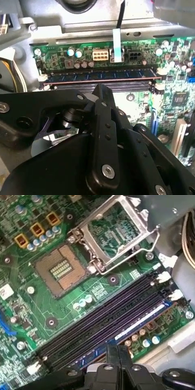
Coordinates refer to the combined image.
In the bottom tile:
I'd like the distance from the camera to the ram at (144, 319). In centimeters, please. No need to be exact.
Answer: 20cm
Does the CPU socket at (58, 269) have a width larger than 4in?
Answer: no
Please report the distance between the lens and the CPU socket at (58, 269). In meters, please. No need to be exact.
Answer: 0.22m
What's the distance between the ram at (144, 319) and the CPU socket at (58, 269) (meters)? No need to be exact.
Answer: 0.09m
